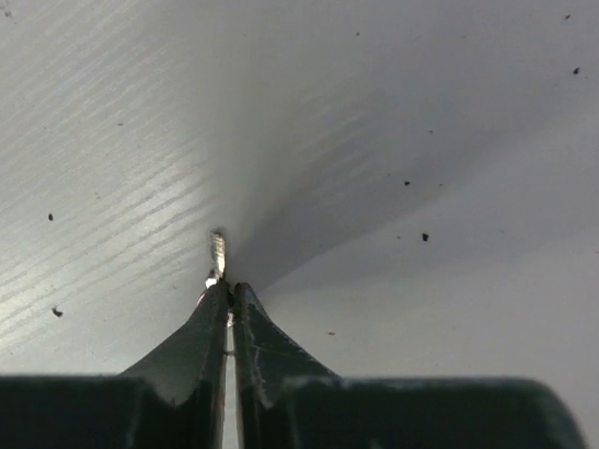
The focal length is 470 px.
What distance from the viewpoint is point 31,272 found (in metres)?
0.146

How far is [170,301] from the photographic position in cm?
15.2

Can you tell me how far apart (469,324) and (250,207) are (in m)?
0.081

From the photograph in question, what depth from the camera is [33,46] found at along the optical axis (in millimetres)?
119

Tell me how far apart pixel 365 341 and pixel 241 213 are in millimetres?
61

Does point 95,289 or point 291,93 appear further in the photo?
point 95,289

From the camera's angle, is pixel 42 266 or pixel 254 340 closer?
pixel 254 340

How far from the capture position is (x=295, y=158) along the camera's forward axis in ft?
0.444

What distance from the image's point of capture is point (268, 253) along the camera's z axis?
0.147 metres

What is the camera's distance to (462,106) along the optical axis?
132 millimetres

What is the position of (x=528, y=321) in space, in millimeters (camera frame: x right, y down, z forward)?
(72, 31, 161)

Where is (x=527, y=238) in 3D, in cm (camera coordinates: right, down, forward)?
(6.6, 0.4, 14.9)

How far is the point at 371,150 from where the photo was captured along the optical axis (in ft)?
0.445

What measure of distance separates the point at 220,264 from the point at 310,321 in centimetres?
3.6

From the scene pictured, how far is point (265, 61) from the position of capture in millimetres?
125

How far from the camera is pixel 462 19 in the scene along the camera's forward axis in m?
0.124

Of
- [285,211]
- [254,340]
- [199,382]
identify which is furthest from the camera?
[285,211]

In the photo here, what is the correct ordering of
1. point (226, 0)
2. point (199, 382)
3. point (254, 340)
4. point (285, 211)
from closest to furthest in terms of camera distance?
point (199, 382) < point (254, 340) < point (226, 0) < point (285, 211)

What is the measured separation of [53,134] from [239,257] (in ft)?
0.217

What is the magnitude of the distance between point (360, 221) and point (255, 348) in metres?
0.064

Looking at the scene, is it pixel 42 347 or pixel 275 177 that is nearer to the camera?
pixel 275 177

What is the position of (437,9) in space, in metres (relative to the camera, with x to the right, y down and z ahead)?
(0.033, -0.053, 0.123)

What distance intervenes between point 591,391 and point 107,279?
168mm
